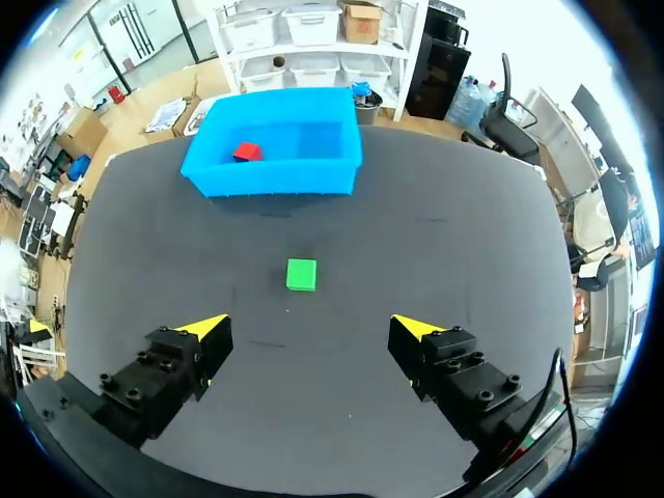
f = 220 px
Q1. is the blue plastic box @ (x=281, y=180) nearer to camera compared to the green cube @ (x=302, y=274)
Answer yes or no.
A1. no

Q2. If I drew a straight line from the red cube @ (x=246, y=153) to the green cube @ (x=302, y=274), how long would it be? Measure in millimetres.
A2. around 189mm

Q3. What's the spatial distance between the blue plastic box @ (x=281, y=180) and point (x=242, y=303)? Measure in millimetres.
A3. around 155mm

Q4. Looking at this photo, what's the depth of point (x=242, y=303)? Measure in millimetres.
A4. around 241mm

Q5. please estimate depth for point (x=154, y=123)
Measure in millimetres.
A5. around 1081mm

